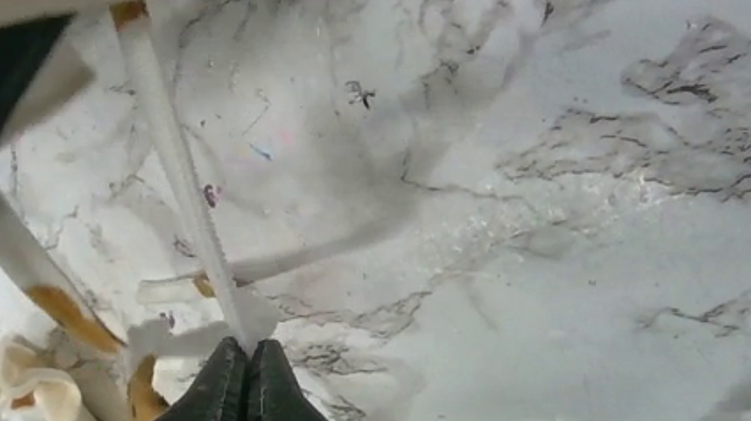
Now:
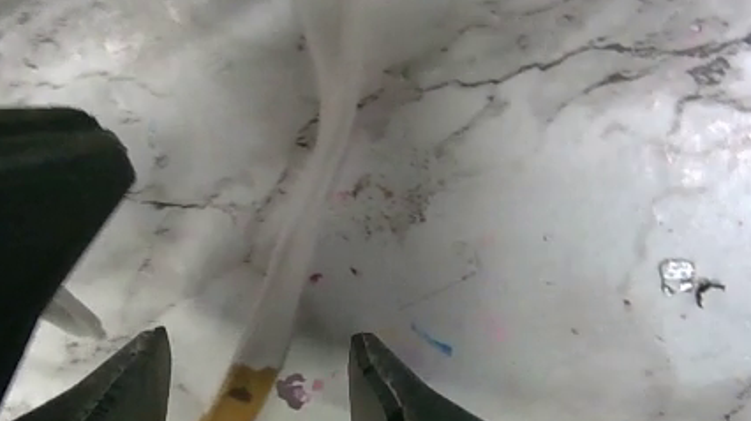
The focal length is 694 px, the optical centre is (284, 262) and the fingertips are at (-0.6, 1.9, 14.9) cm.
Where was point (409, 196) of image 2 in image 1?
[228, 65]
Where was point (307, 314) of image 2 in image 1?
[205, 145]
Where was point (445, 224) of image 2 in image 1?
[248, 79]
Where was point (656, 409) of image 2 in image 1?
[369, 179]
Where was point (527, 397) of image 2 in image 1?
[310, 181]
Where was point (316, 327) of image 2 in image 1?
[210, 154]
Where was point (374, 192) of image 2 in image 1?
[214, 66]
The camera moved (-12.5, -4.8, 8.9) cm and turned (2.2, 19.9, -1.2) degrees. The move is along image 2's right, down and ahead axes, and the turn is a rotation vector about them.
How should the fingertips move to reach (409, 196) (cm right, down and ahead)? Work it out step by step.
Same point in image 1: (228, 65)
Lens distortion: small
Corrected for the turn = (228, 65) rotated by (-2.2, -19.9, 1.2) degrees = (-26, 73)
Disparity in x = -26 - 409 = -435 px
Pixels from centre = -26 - 284 = -310 px
Depth = (focal length × move right - pixels from centre × move ahead) / disparity = (694 × (-12.5) - (-310) × 8.9) / (-435) = (-8675 - (-2759)) / (-435) = -5916 / (-435) = 13.6 cm
Right of the camera = (x - centre x) × depth / focal length = (409 - 284) × 13.6 / 694 = 2.4 cm
Down from the camera = (y - centre y) × depth / focal length = (196 - 262) × 13.6 / 694 = -1.3 cm
From the fingertips = (right, down, depth) - fingertips = (2.4, -1.3, 13.6) - (-0.6, 1.9, 14.9) = (3.0, -3.2, -1.3) cm
Between the fingers? no
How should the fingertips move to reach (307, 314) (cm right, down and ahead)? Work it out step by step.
Same point in image 1: (205, 145)
Lens distortion: small
Corrected for the turn = (205, 145) rotated by (-2.2, -19.9, 1.2) degrees = (-56, 157)
Disparity in x = -56 - 307 = -363 px
Pixels from centre = -56 - 284 = -340 px
Depth = (focal length × move right - pixels from centre × move ahead) / disparity = (694 × (-12.5) - (-340) × 8.9) / (-363) = (-8675 - (-3026)) / (-363) = -5649 / (-363) = 15.6 cm
Right of the camera = (x - centre x) × depth / focal length = (307 - 284) × 15.6 / 694 = 0.5 cm
Down from the camera = (y - centre y) × depth / focal length = (314 - 262) × 15.6 / 694 = 1.2 cm
From the fingertips = (right, down, depth) - fingertips = (0.5, 1.2, 15.6) - (-0.6, 1.9, 14.9) = (1.1, -0.7, 0.7) cm
Between the fingers? maybe
